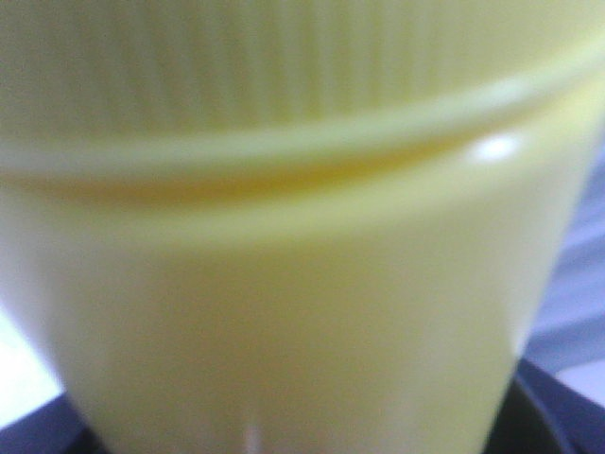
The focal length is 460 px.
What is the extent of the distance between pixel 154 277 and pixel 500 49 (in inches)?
4.90

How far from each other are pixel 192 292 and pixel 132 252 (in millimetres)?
10

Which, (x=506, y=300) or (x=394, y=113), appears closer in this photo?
(x=394, y=113)

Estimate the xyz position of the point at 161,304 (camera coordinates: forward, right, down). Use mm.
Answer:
(67, -20, 13)

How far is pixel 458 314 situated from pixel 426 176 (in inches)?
1.32

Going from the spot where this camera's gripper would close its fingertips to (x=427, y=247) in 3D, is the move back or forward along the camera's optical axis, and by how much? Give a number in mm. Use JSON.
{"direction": "back", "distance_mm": 32}

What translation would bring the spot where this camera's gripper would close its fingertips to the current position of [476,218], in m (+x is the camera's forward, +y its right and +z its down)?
(0.028, 0.052, -0.031)

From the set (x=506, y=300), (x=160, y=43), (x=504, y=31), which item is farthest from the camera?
(x=506, y=300)

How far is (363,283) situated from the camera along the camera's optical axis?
0.07 m

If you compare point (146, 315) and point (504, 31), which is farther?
point (504, 31)

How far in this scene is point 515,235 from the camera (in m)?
0.22

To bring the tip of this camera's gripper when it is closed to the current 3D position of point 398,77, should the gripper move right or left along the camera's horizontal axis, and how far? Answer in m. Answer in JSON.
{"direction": "right", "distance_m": 0.018}

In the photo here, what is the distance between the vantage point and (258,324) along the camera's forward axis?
0.07 m

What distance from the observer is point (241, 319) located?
6.6 centimetres

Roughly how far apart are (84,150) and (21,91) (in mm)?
11

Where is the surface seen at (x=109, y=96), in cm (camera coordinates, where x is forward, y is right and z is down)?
(6.3, -2.6, -1.6)

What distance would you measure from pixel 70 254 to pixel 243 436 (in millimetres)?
35

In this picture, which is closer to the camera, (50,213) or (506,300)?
(50,213)

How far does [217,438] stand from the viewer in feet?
0.21

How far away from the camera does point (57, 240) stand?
0.215ft

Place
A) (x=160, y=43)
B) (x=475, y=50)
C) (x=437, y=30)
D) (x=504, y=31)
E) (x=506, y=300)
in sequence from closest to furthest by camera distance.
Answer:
(x=160, y=43), (x=437, y=30), (x=475, y=50), (x=504, y=31), (x=506, y=300)

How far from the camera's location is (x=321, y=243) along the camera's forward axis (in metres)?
0.08

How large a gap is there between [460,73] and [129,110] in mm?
84

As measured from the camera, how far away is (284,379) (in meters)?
0.07

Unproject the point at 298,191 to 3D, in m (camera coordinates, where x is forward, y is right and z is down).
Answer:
(0.090, 0.000, -0.005)

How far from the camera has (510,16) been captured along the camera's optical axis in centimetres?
15.5

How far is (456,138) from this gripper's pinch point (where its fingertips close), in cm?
7.3
